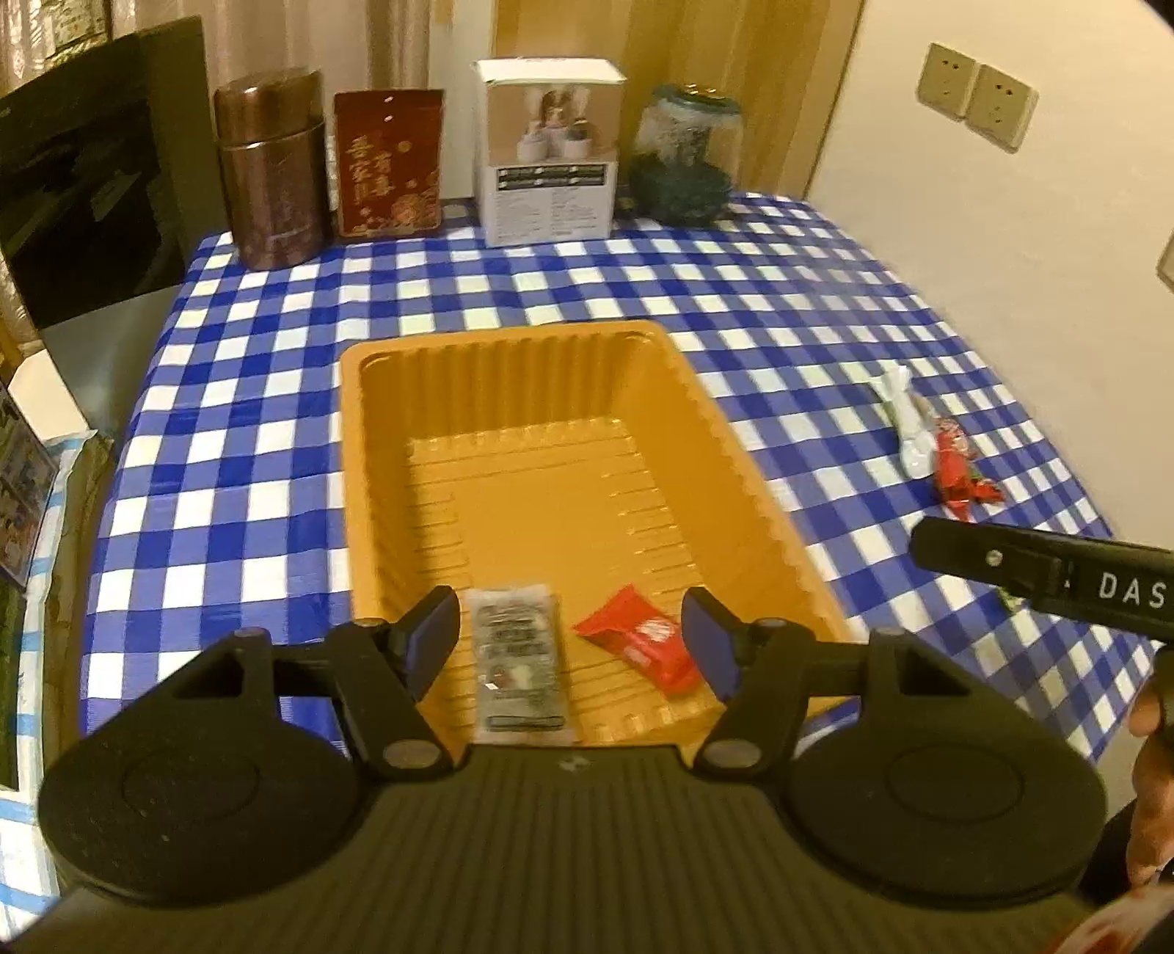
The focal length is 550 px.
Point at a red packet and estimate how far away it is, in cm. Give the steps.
Pixel: (629, 627)
Endpoints: (629, 663), (667, 616)
Size in pixels = √((667 - 629)² + (663 - 616)²) = 60 px
True size ≈ 3.0 cm
Distance from the camera = focal length × true size / size in pixels = 550 × 3.0 / 60 = 27.5 cm
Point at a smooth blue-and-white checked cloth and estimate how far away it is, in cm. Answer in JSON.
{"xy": [221, 525], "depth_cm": 28.6}
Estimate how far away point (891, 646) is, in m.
0.08
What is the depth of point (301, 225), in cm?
45.3
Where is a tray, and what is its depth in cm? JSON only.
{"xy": [572, 459], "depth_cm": 35.9}
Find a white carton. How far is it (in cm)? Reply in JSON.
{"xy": [548, 117], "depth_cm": 43.2}
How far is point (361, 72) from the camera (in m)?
1.02
